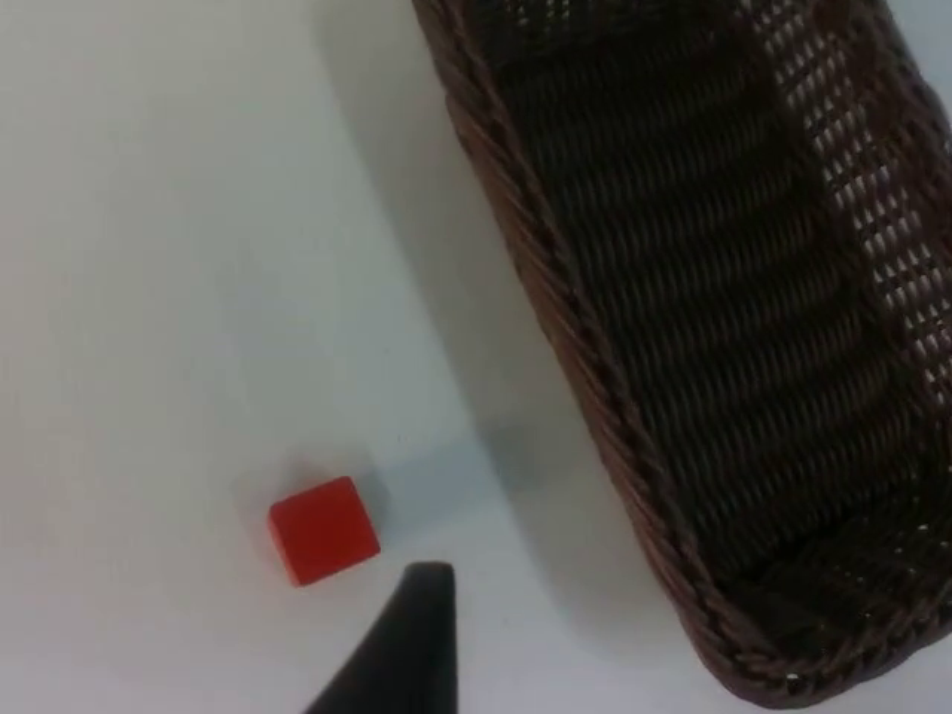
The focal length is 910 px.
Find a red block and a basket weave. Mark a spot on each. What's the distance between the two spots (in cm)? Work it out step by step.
Red block: pixel (322, 528), depth ≈ 30.0 cm
Basket weave: pixel (716, 177), depth ≈ 40.0 cm
Offset across the image ≈ 20.6 cm
Depth offset = 40.0 − 30.0 = 10.0 cm
Total distance = √(offset across the image² + depth offset²) = √(20.6² + 10.0²) = 22.9 cm
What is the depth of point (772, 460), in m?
0.37
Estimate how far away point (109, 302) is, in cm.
33.1
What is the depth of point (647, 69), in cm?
40.7
